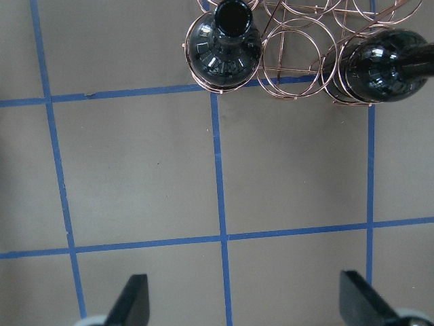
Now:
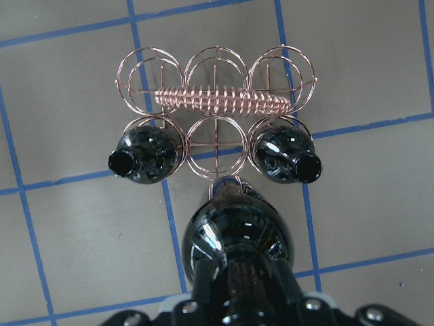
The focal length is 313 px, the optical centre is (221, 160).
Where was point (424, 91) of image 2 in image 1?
out of view
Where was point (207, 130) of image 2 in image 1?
[271, 52]
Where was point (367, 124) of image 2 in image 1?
out of view
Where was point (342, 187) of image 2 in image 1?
[411, 134]
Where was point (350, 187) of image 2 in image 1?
[420, 135]
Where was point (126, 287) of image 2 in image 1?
[159, 224]
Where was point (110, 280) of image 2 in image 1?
[141, 215]
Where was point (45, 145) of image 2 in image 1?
[80, 49]
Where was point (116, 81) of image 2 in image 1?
out of view
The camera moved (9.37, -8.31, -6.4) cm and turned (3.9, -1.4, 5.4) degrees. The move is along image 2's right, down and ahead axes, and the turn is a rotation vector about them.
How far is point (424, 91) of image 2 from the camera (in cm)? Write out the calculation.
In image 1: out of view, so can't triangulate
Depth by eye ≈ 53.0 cm
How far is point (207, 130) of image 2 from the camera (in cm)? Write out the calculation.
In image 1: (271, 52)
Lens distortion: small
Corrected for the turn = (271, 52) rotated by (-3.9, 1.4, -5.4) degrees = (268, 70)
Parallax in x = 268 - 207 = 61 px
Pixels from centre = 268 - 221 = 47 px
Depth = (focal length · move right - pixels from centre · move ahead) / parallax = (313 · 9.37 - 47 · (-6.4)) / 61 = (2932.81 - (-300.8)) / 61 = 3233.61 / 61 = 53.0 cm
